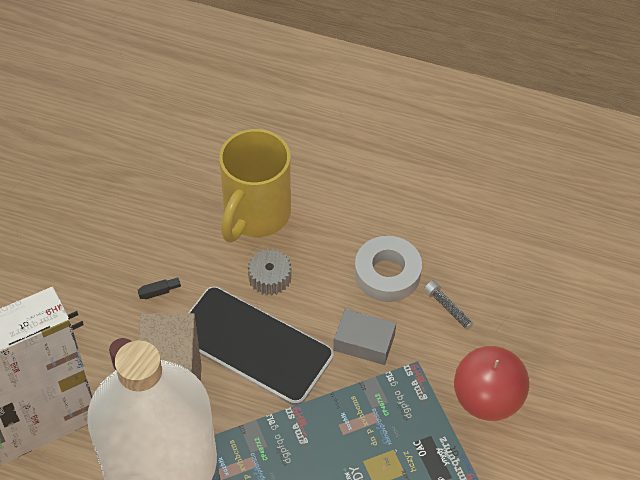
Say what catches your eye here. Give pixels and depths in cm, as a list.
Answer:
- phone (259, 346): 120.7 cm

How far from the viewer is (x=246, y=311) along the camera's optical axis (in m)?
1.229

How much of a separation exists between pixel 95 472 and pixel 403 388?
0.942 feet

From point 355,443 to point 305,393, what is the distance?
0.229 ft

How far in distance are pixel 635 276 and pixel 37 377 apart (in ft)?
1.923

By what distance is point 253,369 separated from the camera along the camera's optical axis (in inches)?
46.98

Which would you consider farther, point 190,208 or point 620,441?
point 190,208

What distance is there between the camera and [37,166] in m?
1.335

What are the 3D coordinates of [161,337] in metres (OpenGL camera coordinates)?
(-0.137, -0.084, -1.111)

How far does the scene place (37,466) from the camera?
114.5cm

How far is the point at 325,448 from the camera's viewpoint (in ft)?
3.746

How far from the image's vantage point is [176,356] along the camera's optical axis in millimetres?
1100

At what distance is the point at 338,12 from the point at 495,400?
160.0cm

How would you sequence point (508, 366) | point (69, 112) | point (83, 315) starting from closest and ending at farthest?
1. point (508, 366)
2. point (83, 315)
3. point (69, 112)

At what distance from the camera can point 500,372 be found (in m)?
1.133

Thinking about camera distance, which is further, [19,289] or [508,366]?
[19,289]

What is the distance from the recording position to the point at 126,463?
35.14 inches

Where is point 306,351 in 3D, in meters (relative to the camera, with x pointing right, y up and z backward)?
(-0.013, -0.105, -1.205)
